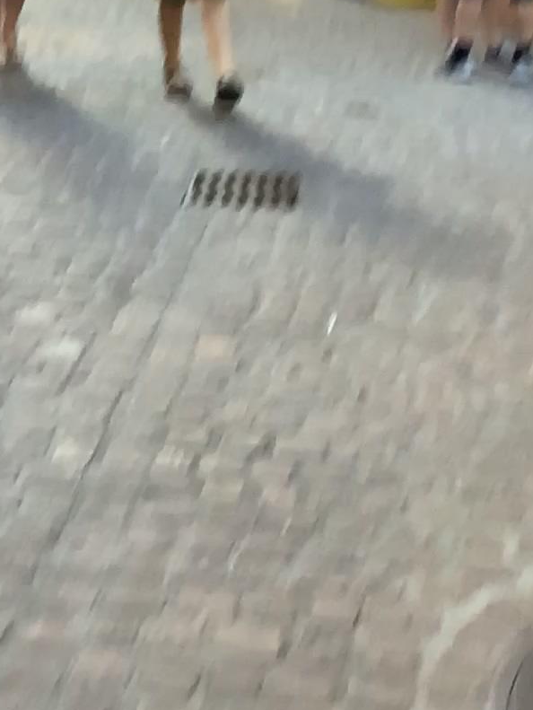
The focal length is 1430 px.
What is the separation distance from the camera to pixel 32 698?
6.77 ft

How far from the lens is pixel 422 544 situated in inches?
100

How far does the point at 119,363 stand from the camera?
129 inches

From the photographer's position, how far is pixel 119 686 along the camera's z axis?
211 centimetres

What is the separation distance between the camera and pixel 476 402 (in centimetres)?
316

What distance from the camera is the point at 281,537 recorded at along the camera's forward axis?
255 centimetres

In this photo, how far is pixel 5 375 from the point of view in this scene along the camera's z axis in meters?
3.15

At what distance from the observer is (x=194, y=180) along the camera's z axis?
193 inches

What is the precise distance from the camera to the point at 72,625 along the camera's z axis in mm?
2246
